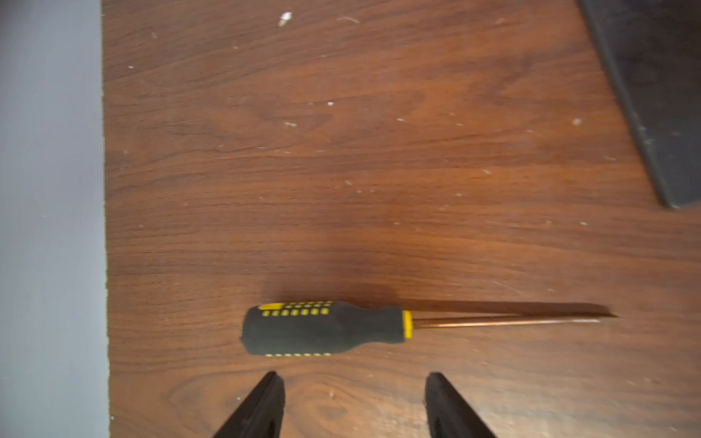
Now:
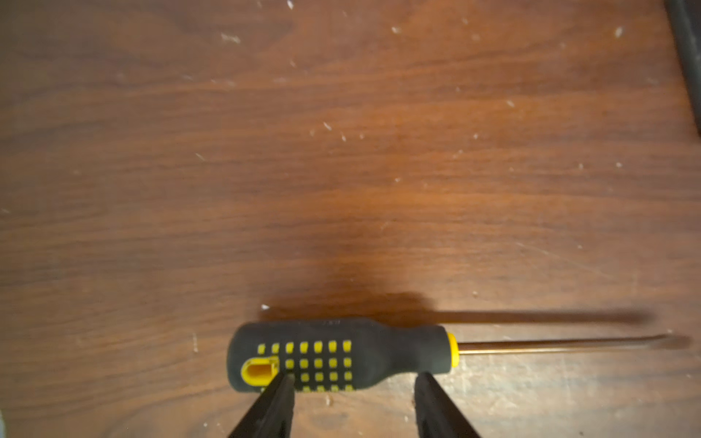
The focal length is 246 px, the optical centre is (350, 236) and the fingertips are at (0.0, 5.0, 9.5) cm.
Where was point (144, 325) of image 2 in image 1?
[209, 313]
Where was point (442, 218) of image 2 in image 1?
[430, 255]
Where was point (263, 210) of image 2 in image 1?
[298, 238]
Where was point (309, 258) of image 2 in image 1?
[327, 276]
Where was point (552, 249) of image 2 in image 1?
[525, 289]
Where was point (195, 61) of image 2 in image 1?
[266, 138]
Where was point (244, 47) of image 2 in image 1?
[298, 129]
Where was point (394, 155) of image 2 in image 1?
[395, 205]
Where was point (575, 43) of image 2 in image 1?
[539, 130]
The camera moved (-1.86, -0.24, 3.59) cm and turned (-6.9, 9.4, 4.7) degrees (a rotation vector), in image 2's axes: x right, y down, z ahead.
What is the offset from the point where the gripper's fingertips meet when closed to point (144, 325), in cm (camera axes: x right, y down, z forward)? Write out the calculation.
In image 1: (209, 313)
Lens distortion: small
Corrected for the turn = (209, 313) rotated by (6.9, -9.4, -4.7) degrees = (162, 302)
Shift in y = 302 - 325 = -23 px
Pixels from centre = 302 - 236 = 66 px
Depth = (focal length · move down - pixels from centre · move ahead) / shift = (246 · (-0.24) - 66 · 3.59) / (-23) = (-59.04 - 236.94) / (-23) = -295.98 / (-23) = 12.9 cm
Right of the camera ≈ -10.9 cm
Down from the camera ≈ 4.3 cm
From the fingertips = (right, down, depth) - fingertips = (-10.9, 4.3, 12.9) - (0.0, 5.0, 9.5) = (-10.9, -0.7, 3.4) cm
Between the fingers? no
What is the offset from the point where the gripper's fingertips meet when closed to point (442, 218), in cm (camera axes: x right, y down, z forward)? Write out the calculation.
In image 1: (430, 255)
Lens distortion: small
Corrected for the turn = (430, 255) rotated by (6.9, -9.4, -4.7) degrees = (387, 220)
Shift in x = 387 - 442 = -55 px
Pixels from centre = 387 - 350 = 37 px
Depth = (focal length · move right - pixels from centre · move ahead) / shift = (246 · (-1.86) - 37 · 3.59) / (-55) = (-457.56 - 132.83) / (-55) = -590.39 / (-55) = 10.7 cm
Right of the camera = (x - centre x) · depth / focal length = (442 - 350) · 10.7 / 246 = 4.0 cm
Down from the camera = (y - centre y) · depth / focal length = (218 - 236) · 10.7 / 246 = -0.8 cm
From the fingertips = (right, down, depth) - fingertips = (4.0, -0.8, 10.7) - (0.0, 5.0, 9.5) = (4.0, -5.8, 1.2) cm
Between the fingers? no
